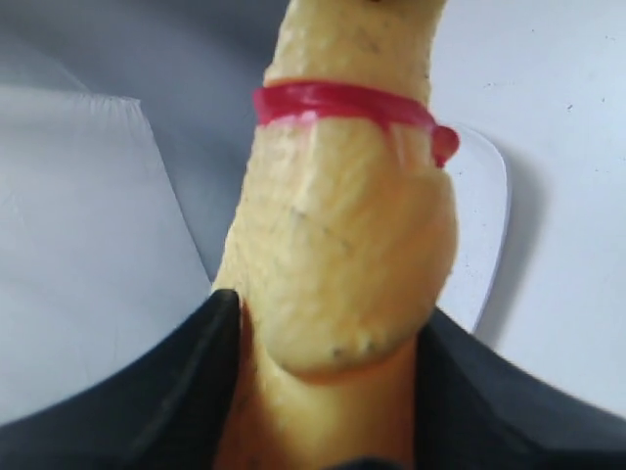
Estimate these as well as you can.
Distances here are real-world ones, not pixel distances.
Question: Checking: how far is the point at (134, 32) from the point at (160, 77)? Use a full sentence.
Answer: The vector from the point at (134, 32) to the point at (160, 77) has a length of 8cm.

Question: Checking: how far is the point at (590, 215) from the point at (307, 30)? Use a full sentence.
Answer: The vector from the point at (590, 215) to the point at (307, 30) has a length of 27cm.

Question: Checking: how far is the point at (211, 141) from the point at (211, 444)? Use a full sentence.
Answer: The vector from the point at (211, 141) to the point at (211, 444) has a length of 81cm.

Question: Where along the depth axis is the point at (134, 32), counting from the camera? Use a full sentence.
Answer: In this image, the depth of the point at (134, 32) is roughly 83cm.

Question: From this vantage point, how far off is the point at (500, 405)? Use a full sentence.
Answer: The distance from the camera to the point at (500, 405) is 7cm.

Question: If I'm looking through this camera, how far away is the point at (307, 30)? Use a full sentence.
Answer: The z-distance from the camera to the point at (307, 30) is 10cm.

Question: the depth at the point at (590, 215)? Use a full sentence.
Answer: In camera coordinates, the point at (590, 215) has a depth of 30cm.

